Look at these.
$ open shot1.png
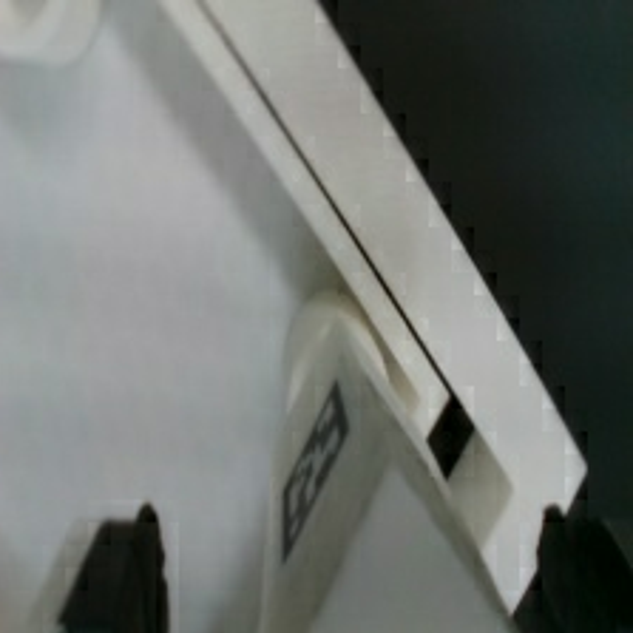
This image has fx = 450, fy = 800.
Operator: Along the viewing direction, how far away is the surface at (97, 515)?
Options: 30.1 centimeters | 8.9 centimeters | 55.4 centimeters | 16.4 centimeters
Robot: 16.4 centimeters
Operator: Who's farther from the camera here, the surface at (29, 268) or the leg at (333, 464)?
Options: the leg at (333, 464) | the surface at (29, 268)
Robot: the surface at (29, 268)
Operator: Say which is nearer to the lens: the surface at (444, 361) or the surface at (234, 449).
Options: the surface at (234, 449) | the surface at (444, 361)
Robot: the surface at (444, 361)
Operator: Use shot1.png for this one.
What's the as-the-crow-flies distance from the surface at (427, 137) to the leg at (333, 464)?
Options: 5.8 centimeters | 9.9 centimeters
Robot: 9.9 centimeters
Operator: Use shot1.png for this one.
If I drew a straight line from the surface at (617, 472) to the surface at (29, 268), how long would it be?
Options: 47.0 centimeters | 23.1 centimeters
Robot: 23.1 centimeters
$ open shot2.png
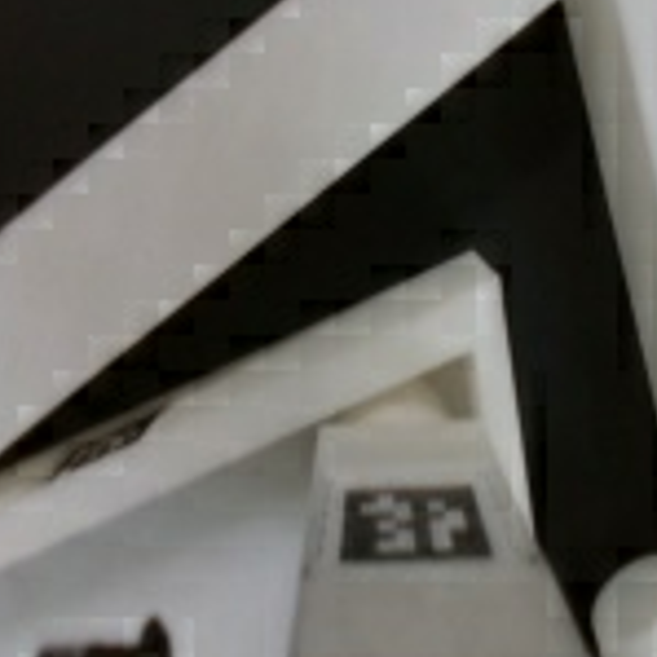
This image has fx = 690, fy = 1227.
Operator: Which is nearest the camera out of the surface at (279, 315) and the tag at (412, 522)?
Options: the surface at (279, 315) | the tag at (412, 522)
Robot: the tag at (412, 522)
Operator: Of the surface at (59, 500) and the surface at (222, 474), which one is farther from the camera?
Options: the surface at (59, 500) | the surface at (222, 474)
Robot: the surface at (222, 474)
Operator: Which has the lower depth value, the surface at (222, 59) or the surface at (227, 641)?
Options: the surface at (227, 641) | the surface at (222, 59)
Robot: the surface at (222, 59)
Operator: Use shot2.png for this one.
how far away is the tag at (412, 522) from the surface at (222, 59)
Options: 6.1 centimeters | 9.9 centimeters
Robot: 6.1 centimeters
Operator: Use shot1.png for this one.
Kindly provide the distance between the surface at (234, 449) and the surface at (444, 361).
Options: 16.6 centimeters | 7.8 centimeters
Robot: 7.8 centimeters
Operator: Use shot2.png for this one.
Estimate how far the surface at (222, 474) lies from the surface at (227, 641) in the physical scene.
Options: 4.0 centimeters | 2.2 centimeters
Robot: 2.2 centimeters
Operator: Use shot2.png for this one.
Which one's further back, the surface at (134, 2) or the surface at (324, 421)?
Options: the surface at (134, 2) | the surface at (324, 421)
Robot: the surface at (134, 2)
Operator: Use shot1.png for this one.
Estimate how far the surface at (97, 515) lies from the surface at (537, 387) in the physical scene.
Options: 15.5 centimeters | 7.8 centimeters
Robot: 15.5 centimeters
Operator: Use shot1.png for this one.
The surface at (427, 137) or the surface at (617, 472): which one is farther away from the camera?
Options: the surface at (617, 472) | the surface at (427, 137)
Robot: the surface at (617, 472)
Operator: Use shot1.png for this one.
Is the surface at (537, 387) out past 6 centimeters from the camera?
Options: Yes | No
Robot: Yes
